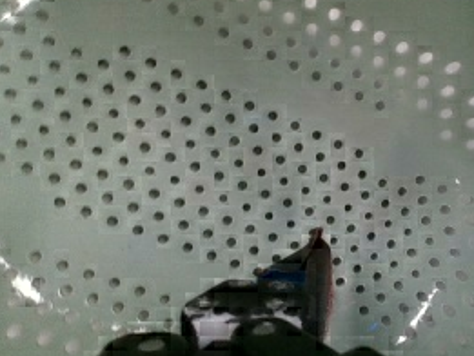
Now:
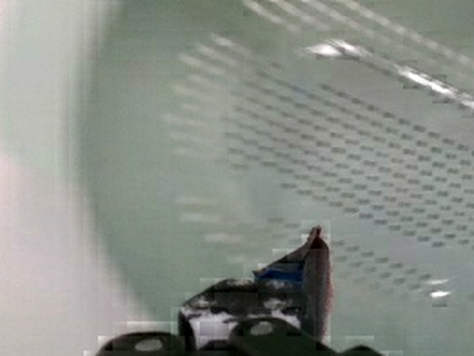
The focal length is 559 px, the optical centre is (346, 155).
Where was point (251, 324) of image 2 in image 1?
on the gripper
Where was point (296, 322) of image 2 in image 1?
on the gripper
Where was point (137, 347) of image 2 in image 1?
on the gripper
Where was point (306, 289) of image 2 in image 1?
on the gripper
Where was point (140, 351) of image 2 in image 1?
on the gripper
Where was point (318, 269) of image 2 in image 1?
on the gripper
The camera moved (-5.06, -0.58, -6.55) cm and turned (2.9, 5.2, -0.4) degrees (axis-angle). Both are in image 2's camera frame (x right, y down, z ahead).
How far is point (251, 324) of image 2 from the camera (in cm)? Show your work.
Match in image 1: it moves with the camera, so can't triangulate
Depth ≈ 10.4 cm
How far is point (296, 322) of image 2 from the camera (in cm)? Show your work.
Match in image 1: it moves with the camera, so can't triangulate
Depth ≈ 10.9 cm
